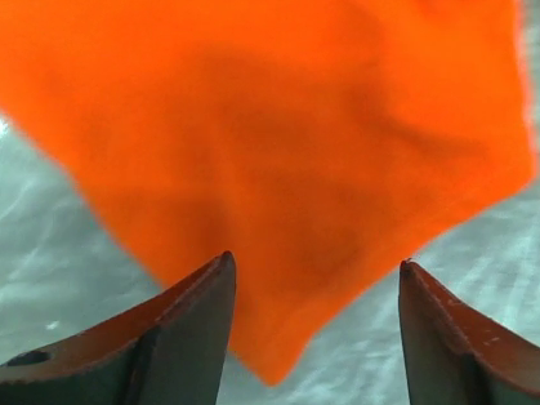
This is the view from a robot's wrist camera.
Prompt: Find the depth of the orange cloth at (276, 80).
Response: 0.161 meters

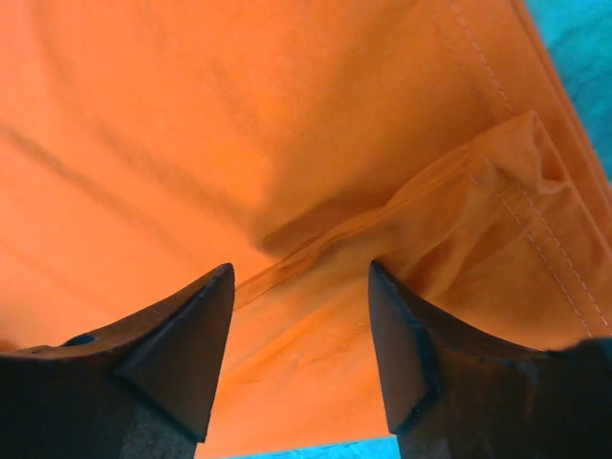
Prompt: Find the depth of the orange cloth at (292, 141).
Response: 0.139 meters

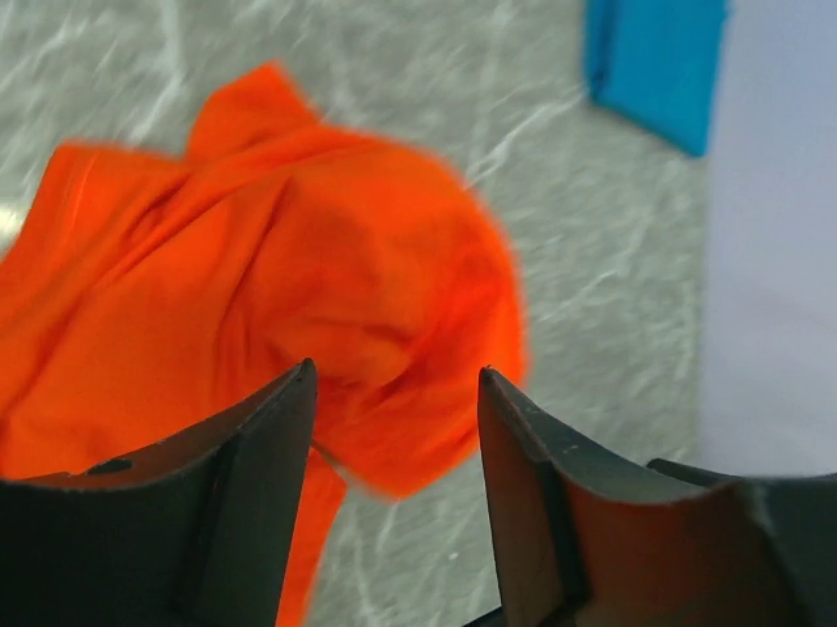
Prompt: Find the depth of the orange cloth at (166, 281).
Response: 0.258 meters

